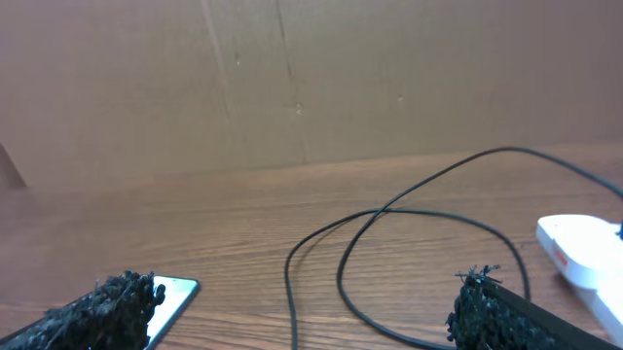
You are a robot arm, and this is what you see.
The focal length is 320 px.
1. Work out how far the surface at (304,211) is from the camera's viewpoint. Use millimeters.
495 mm
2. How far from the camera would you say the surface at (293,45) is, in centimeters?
57.0 cm
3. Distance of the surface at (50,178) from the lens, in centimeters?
84.6 cm
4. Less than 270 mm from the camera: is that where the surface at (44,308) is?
no
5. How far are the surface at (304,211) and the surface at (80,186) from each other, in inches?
26.2 in
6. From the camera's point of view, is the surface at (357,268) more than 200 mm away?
yes
